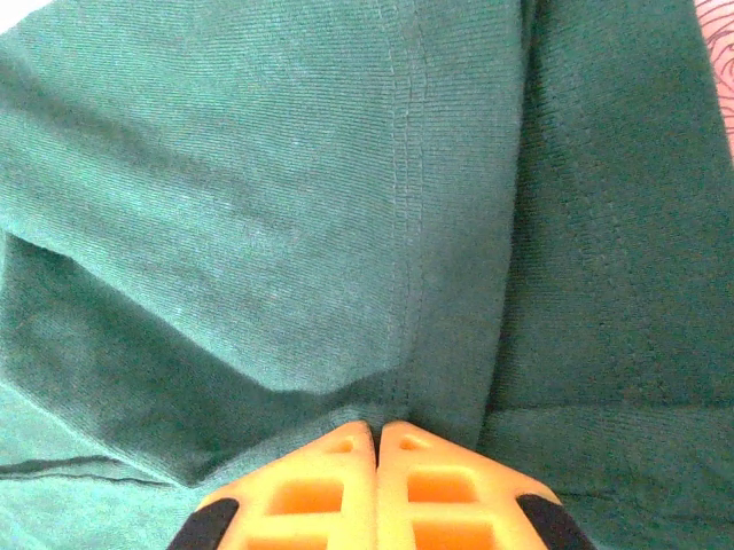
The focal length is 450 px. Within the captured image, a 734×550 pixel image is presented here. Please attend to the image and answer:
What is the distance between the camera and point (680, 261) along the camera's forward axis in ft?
0.236

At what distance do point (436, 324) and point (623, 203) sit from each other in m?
0.040

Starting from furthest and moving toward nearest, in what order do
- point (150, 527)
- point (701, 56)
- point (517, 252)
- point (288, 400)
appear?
1. point (150, 527)
2. point (288, 400)
3. point (517, 252)
4. point (701, 56)

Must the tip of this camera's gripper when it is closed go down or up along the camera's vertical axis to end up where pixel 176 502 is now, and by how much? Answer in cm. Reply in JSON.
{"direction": "down", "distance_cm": 3.8}

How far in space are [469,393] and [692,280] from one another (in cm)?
4.4

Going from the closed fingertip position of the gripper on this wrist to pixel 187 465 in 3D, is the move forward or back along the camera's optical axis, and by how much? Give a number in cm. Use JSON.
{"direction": "forward", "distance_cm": 2.7}

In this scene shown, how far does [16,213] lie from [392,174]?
11.2 centimetres

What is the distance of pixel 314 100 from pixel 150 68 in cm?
5.2

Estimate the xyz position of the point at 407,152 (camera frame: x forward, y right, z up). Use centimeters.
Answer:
(8.5, 0.7, 2.3)

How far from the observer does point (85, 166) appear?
0.397 ft

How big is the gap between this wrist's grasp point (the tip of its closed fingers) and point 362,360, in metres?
0.018

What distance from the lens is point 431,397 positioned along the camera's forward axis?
9.3cm

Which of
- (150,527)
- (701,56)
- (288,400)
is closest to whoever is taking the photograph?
(701,56)

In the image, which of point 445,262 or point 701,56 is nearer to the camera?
point 701,56

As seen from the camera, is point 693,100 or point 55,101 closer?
point 693,100

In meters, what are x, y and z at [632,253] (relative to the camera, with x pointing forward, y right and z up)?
(0.075, 0.044, 0.004)

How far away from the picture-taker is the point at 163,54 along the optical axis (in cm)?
11.2

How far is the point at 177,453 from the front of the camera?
0.121 m

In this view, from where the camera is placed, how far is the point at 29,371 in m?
0.123

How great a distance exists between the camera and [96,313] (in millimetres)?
134

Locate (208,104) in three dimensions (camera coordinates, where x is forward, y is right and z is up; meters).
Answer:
(0.109, -0.040, 0.042)

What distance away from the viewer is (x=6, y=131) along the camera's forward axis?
128 mm

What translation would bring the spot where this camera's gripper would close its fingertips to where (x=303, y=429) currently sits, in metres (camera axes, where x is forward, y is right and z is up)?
(0.015, -0.017, -0.002)

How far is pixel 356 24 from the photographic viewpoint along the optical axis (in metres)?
0.086

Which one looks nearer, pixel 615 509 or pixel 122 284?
pixel 615 509

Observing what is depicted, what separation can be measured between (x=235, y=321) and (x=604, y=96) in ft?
0.296

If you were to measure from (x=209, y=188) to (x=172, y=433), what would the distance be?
0.068 metres
